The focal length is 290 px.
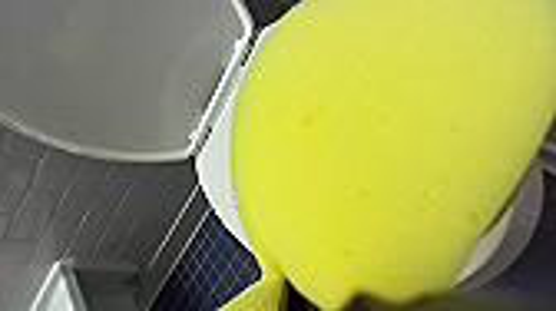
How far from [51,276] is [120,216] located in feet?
0.789

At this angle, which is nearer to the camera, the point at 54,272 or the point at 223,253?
the point at 54,272

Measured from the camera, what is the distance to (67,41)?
42.4cm

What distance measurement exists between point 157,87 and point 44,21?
0.559 feet

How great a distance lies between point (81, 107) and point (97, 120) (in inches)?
1.16

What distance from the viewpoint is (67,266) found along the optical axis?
842 mm

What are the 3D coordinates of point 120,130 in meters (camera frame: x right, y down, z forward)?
(-0.250, -0.046, 0.483)

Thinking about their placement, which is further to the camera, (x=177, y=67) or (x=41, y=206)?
(x=41, y=206)

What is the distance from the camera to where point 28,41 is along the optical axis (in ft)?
1.283

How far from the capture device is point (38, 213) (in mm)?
736

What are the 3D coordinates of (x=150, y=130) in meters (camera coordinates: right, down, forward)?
(-0.212, -0.048, 0.511)

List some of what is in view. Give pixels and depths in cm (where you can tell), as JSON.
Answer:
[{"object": "sponge", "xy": [388, 150]}, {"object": "raised lid", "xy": [107, 74], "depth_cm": 46.0}]

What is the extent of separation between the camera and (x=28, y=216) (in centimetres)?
72.4

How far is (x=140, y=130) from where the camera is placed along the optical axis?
0.502 m

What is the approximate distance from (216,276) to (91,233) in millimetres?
445

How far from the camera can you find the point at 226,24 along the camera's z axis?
51.9cm

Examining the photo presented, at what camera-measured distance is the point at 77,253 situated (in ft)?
2.840

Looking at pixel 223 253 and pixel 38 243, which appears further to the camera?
pixel 223 253
